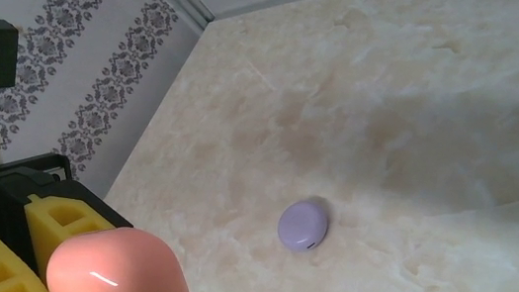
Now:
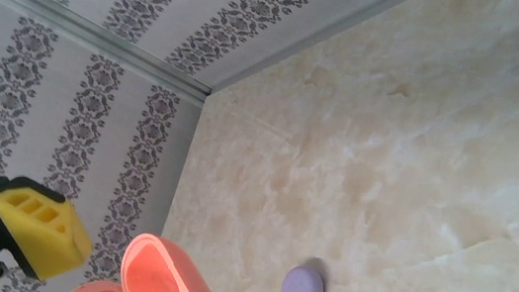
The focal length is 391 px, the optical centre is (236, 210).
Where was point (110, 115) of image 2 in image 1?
[99, 9]
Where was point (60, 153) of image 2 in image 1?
[34, 35]
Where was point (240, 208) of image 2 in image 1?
[235, 139]
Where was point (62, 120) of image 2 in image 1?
out of view
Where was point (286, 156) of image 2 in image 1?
[300, 94]
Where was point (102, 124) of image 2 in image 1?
[88, 17]
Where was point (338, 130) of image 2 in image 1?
[368, 75]
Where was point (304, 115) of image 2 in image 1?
[329, 55]
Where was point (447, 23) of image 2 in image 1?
out of view
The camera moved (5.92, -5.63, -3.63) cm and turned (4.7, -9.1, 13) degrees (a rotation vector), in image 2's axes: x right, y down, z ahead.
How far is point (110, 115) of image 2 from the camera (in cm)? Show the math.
Match in image 1: (99, 9)
Lens distortion: small
Corrected for the turn = (99, 9) rotated by (-4.7, 9.1, -13) degrees = (134, 82)
Parallax in y = 82 − 115 = -33 px
Pixels from centre = 82 − 210 = -128 px
Depth = (focal length × move down − pixels from centre × move ahead) / parallax = (391 × (-5.63) − (-128) × (-3.63)) / (-33) = (-2201.33 − 464.64) / (-33) = -2665.97 / (-33) = 80.8 cm
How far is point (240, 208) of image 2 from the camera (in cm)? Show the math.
Match in image 1: (235, 139)
Lens distortion: small
Corrected for the turn = (235, 139) rotated by (-4.7, 9.1, -13) degrees = (284, 166)
Parallax in x = 284 − 240 = 44 px
Pixels from centre = 284 − 236 = 48 px
Depth = (focal length × move right − pixels from centre × move ahead) / parallax = (391 × 5.92 − 48 × (-3.63)) / 44 = (2314.72 − (-174.24)) / 44 = 2488.96 / 44 = 56.6 cm
